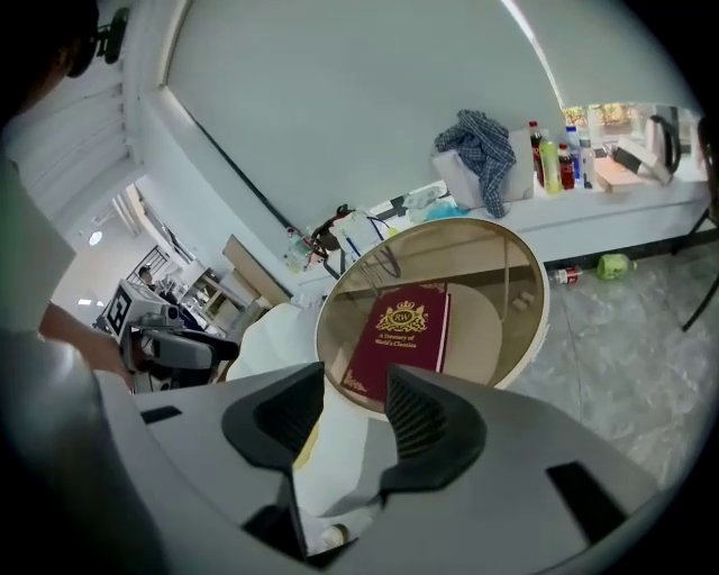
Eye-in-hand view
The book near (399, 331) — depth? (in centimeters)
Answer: 27.9 cm
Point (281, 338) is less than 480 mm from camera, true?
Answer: No
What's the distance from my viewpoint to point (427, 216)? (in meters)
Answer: 0.687 m
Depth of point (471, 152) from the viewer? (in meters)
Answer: 0.416 m
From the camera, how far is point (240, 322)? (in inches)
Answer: 75.6 in
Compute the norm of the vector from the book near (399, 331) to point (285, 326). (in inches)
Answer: 23.5 in
